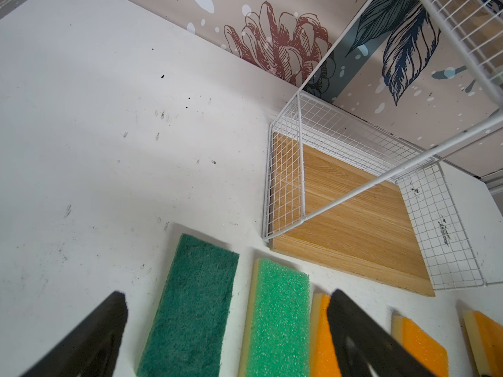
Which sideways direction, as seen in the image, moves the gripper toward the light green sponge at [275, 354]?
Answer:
Right
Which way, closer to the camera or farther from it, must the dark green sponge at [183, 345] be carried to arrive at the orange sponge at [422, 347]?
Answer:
Farther
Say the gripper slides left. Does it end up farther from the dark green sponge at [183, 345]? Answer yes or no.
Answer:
No
